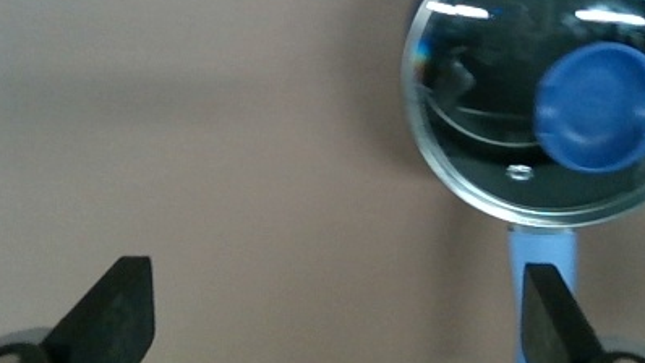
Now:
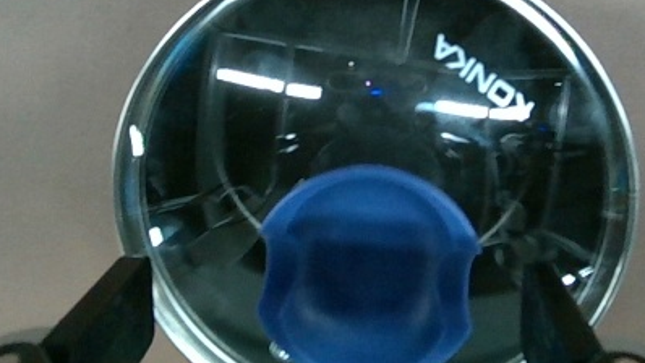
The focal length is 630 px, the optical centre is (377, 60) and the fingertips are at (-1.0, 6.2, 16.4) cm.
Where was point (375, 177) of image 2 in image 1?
[606, 48]
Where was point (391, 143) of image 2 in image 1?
[596, 35]
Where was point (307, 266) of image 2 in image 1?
[565, 107]
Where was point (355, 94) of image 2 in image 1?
[570, 6]
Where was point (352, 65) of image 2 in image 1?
out of view
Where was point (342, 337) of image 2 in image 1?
[586, 145]
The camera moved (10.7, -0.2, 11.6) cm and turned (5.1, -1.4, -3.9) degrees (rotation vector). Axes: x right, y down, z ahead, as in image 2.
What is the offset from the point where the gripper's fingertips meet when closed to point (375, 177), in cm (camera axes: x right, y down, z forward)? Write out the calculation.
Same point in image 1: (606, 48)
Lens distortion: small
Corrected for the turn = (606, 48) rotated by (-5.1, 1.4, 3.9) degrees = (623, 121)
Shift in x = 623 − 375 = 248 px
Pixels from centre = 623 − 377 = 246 px
Depth = (focal length × move right − pixels from centre × move ahead) / shift = (630 × 10.7 − 246 × 11.6) / 248 = (6741 − 2853.6) / 248 = 3887.4 / 248 = 15.7 cm
Right of the camera = (x − centre x) × depth / focal length = (375 − 377) × 15.7 / 630 = 0.0 cm
Down from the camera = (y − centre y) × depth / focal length = (177 − 60) × 15.7 / 630 = 2.9 cm
Offset = (right, down, depth) − fingertips = (0.0, 2.9, 15.7) − (-1.0, 6.2, 16.4) = (1.0, -3.3, -0.7) cm
Between the fingers? no
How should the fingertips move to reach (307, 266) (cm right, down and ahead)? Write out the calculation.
Same point in image 1: (565, 107)
Lens distortion: small
Corrected for the turn = (565, 107) rotated by (-5.1, 1.4, 3.9) degrees = (579, 178)
Shift in x = 579 − 307 = 272 px
Pixels from centre = 579 − 377 = 202 px
Depth = (focal length × move right − pixels from centre × move ahead) / shift = (630 × 10.7 − 202 × 11.6) / 272 = (6741 − 2343.2) / 272 = 4397.8 / 272 = 16.2 cm
Right of the camera = (x − centre x) × depth / focal length = (307 − 377) × 16.2 / 630 = -1.8 cm
Down from the camera = (y − centre y) × depth / focal length = (266 − 60) × 16.2 / 630 = 5.3 cm
Offset = (right, down, depth) − fingertips = (-1.8, 5.3, 16.2) − (-1.0, 6.2, 16.4) = (-0.8, -0.9, -0.2) cm
Between the fingers? yes
